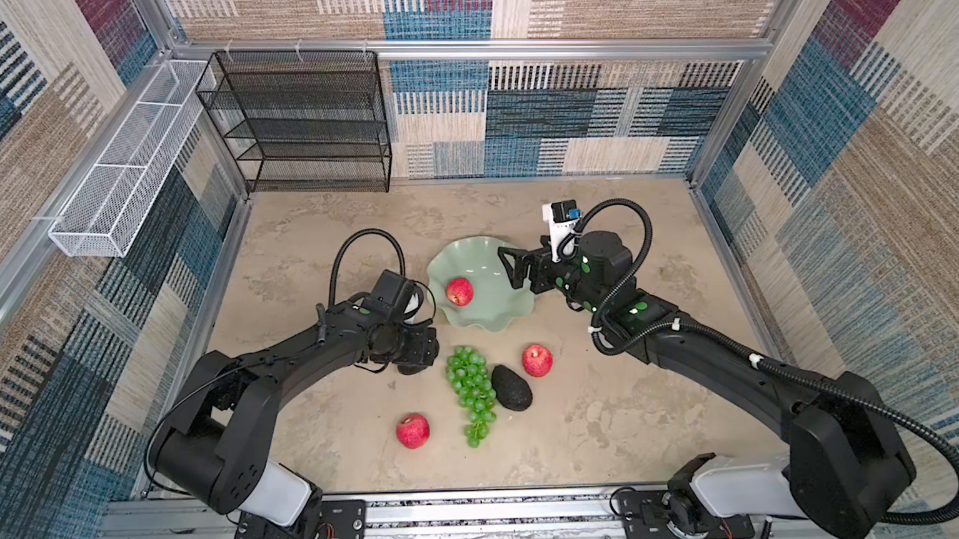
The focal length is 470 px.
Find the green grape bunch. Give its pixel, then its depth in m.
(468, 374), 0.868 m
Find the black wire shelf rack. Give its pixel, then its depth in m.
(292, 120), 1.125 m
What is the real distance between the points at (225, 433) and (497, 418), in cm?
53.2
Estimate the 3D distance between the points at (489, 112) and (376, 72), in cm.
29.2
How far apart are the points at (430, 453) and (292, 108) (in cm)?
79.3
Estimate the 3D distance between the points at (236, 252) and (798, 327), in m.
1.201
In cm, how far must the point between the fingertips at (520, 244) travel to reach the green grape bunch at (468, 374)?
25.8
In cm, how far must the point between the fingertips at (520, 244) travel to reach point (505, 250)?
6.1
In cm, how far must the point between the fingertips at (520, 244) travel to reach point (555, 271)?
11.4
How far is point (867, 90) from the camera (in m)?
0.748
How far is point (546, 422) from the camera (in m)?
0.852
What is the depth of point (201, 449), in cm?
45.2
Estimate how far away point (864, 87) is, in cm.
75.7
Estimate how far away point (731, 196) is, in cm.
113.6
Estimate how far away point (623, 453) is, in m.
0.818
